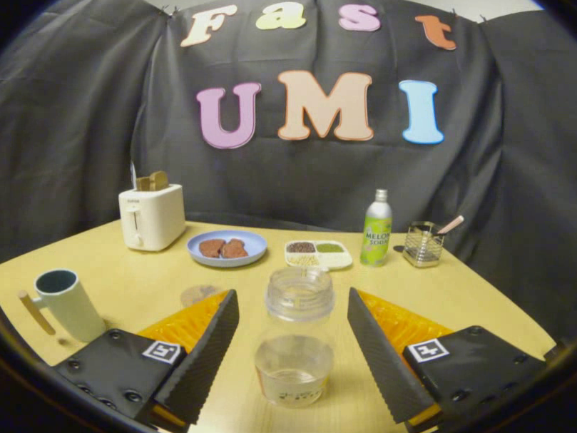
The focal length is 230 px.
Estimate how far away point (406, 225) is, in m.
0.790
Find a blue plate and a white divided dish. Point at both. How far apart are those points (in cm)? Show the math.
Blue plate: at (255, 243), depth ≈ 56.7 cm
White divided dish: at (312, 257), depth ≈ 50.7 cm
Difference across the image ≈ 14.1 cm
Depth difference = 56.7 - 50.7 = 6.0 cm
Distance = √(difference across the image² + depth difference²) = √(14.1² + 6.0²) = 15.3 cm
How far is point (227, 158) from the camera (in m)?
0.872
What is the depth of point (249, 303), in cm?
33.7
